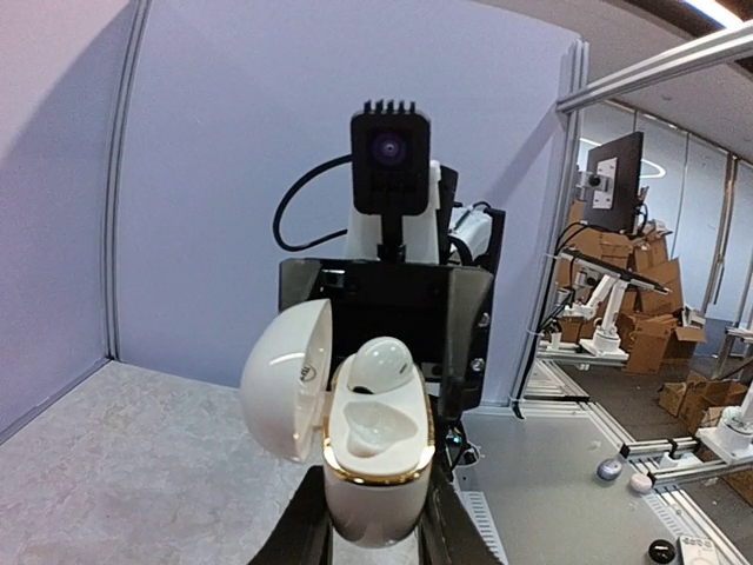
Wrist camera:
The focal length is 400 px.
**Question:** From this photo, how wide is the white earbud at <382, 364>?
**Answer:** 1.4cm

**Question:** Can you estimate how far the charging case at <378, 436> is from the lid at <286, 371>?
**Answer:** 2.5cm

